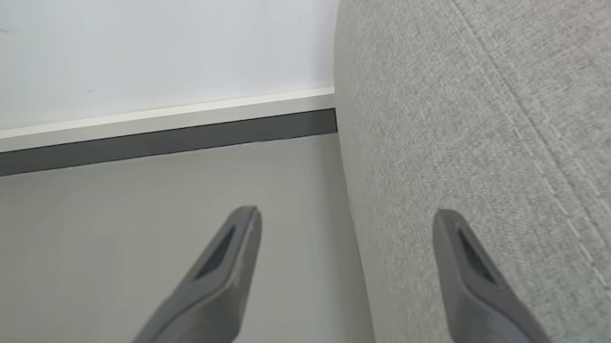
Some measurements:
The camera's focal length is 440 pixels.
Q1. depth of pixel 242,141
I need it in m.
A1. Approximately 0.596 metres.

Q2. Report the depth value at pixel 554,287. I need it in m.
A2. Approximately 0.097 metres.

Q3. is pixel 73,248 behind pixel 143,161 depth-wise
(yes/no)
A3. No.

